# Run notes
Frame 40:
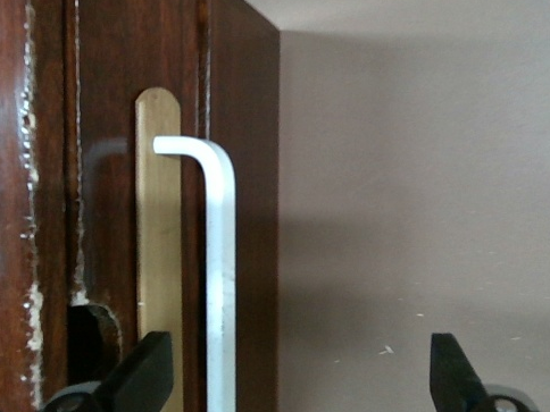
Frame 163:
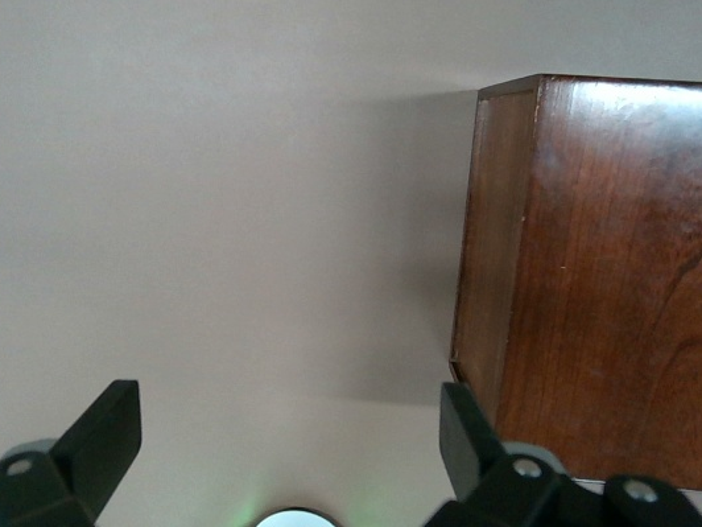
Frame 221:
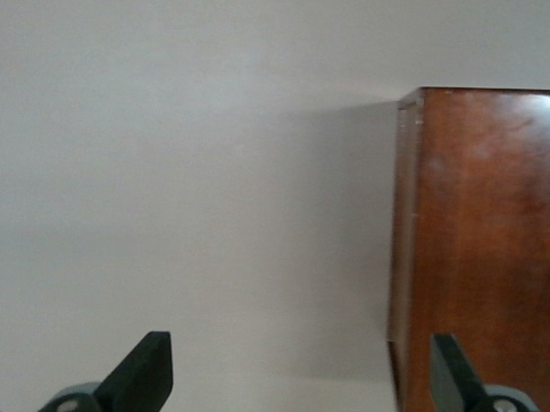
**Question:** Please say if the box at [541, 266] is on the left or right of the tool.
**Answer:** right

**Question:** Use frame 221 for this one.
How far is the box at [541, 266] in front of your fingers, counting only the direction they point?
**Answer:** around 23 cm

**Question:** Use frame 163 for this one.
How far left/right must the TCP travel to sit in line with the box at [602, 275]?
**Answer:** right by 24 cm

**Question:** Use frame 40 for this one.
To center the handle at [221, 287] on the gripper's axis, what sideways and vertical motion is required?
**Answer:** left by 3 cm, up by 2 cm

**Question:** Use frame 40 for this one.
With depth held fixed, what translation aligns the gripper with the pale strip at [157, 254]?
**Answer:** left by 6 cm, up by 3 cm

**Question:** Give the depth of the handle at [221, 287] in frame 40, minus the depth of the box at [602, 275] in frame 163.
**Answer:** -24 cm

